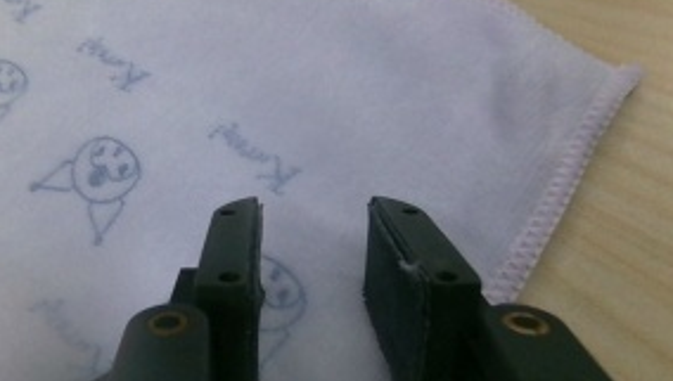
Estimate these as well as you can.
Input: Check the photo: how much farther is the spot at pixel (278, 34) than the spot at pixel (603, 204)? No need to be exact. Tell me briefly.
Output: by 32 millimeters
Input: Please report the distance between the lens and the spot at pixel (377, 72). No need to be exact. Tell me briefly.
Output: 147 millimeters, roughly.
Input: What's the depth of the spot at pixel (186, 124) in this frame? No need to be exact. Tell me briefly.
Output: Around 146 millimeters.
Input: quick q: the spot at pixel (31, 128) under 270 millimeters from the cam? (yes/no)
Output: Yes.
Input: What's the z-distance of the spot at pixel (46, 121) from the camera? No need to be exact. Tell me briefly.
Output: 153 millimeters or so.
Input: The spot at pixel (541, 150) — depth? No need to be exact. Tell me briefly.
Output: Somewhere near 141 millimeters.
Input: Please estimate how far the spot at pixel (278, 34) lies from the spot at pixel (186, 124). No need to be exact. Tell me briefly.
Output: approx 42 millimeters
